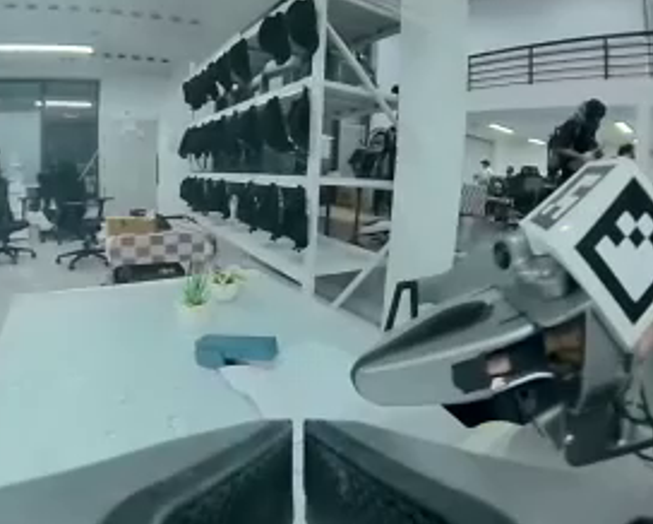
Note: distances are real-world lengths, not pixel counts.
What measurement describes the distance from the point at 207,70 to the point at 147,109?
2.939m

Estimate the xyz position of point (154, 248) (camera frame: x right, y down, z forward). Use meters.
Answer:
(-1.057, -0.074, 2.083)

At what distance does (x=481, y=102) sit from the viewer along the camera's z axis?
224.48 inches

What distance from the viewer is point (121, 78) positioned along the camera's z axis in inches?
168.65

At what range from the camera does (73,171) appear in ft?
11.545

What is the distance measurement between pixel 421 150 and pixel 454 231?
1.421 ft

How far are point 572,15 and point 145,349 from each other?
6671 mm

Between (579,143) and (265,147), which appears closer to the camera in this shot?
(265,147)

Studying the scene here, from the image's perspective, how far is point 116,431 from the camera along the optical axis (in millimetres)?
352

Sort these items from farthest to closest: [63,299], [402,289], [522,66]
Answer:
1. [522,66]
2. [402,289]
3. [63,299]

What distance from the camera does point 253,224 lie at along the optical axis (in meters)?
1.865

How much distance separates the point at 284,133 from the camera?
1643 millimetres

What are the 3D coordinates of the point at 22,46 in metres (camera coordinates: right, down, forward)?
(-3.658, -2.597, 3.084)

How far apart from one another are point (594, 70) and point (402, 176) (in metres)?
5.510

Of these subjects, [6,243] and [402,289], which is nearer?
[402,289]

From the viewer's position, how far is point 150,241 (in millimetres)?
2051

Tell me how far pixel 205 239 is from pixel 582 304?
90.43 inches

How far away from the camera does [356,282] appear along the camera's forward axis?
5.923 ft

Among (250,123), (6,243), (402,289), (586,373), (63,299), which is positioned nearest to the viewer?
(586,373)

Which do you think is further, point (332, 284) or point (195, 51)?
point (195, 51)

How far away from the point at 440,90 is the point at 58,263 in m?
4.058

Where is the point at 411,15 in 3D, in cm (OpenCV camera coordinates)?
(42.3, -115.3, 148.4)

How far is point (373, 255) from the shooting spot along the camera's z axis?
1898mm
